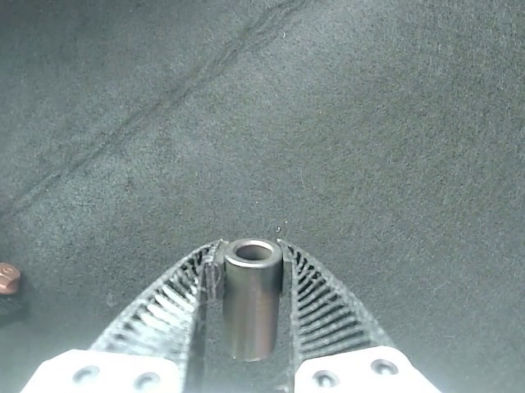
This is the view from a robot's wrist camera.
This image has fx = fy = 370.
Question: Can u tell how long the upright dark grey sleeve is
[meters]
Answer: around 0.042 meters

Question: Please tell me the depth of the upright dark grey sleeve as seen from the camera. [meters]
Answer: around 0.121 meters

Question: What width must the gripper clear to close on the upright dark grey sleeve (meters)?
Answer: around 0.019 meters

